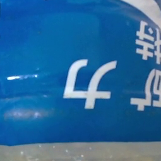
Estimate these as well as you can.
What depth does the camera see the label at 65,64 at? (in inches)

2.3 inches

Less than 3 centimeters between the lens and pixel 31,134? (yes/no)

no

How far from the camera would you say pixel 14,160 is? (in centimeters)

5.9 centimeters

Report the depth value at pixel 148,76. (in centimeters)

6.6 centimeters

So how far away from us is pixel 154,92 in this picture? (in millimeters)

67 millimeters

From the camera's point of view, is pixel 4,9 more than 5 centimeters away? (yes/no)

yes

